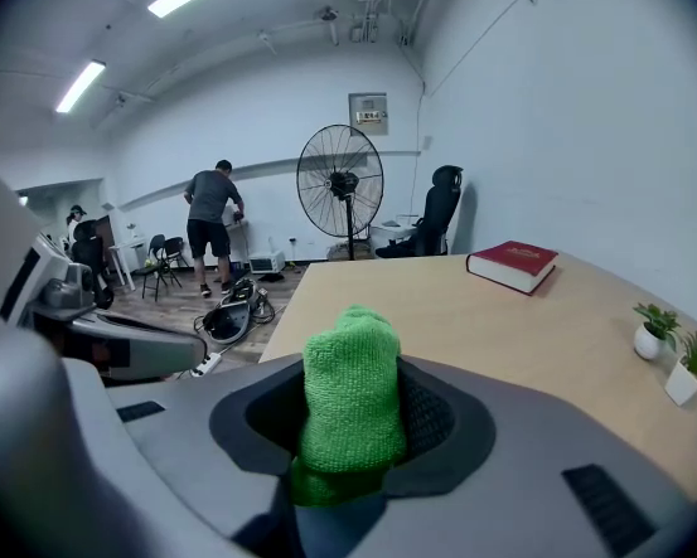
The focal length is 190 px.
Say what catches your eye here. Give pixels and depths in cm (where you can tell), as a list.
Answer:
- standing fan (344,185): 121.8 cm
- green cloth (349,402)

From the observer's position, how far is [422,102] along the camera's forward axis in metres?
1.60

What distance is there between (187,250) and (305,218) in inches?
85.33

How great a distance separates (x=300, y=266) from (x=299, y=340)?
2.54 m

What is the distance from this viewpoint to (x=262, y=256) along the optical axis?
2.43 meters

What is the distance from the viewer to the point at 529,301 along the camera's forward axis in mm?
294

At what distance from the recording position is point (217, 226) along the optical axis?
1.85 metres

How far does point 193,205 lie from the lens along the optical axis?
1.67 m

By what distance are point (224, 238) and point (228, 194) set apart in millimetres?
510

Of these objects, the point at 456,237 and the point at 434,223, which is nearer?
the point at 434,223

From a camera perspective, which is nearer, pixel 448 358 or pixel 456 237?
pixel 448 358

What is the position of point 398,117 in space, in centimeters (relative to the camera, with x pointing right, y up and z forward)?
(58.6, 187.0, 173.2)

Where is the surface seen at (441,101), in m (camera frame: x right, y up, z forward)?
(0.905, 1.700, 1.271)

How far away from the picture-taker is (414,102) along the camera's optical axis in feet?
5.34

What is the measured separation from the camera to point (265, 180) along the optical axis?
7.184ft

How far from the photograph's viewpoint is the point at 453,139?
51.12 inches

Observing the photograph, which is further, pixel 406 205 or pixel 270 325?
pixel 406 205

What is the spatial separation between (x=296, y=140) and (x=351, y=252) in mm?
1637
